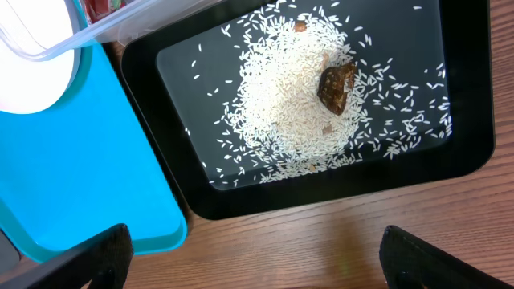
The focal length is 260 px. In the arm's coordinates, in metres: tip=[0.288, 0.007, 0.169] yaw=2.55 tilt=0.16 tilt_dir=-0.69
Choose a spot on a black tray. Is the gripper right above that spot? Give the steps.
Black tray: at (448, 160)
Spot straight below the gripper: (284, 109)
Offset right in the image ≈ 0.151 m
Offset up in the image ≈ -0.036 m
Image right, in the arm's axes = (cos(yaw), sin(yaw)) = (cos(2.55), sin(2.55)) = (-0.830, 0.558)
Image up, in the arm's axes = (-sin(yaw), cos(yaw)) = (-0.558, -0.830)
Move = offset right * image right + offset up * image up = 0.151 * (-0.830, 0.558) + (-0.036) * (-0.558, -0.830) = (-0.105, 0.114) m
Target = tip + move = (0.288, 0.007) + (-0.105, 0.114) = (0.183, 0.121) m
Length of the move = sqrt((-0.105)^2 + 0.114^2) = 0.155 m
Lined up (within 0.02 m)? 0.155 >= 0.02, so no
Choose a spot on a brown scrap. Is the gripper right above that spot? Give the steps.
Brown scrap: at (338, 76)
Spot straight below the gripper: (284, 109)
Offset right in the image ≈ 0.044 m
Offset up in the image ≈ 0.035 m
Image right, in the arm's axes = (cos(yaw), sin(yaw)) = (cos(2.55), sin(2.55)) = (-0.830, 0.558)
Image up, in the arm's axes = (-sin(yaw), cos(yaw)) = (-0.558, -0.830)
Move = offset right * image right + offset up * image up = 0.044 * (-0.830, 0.558) + 0.035 * (-0.558, -0.830) = (-0.056, -0.004) m
Target = tip + move = (0.288, 0.007) + (-0.056, -0.004) = (0.232, 0.003) m
Length of the move = sqrt((-0.056)^2 + (-0.004)^2) = 0.056 m
Lined up (within 0.02 m)? 0.056 >= 0.02, so no
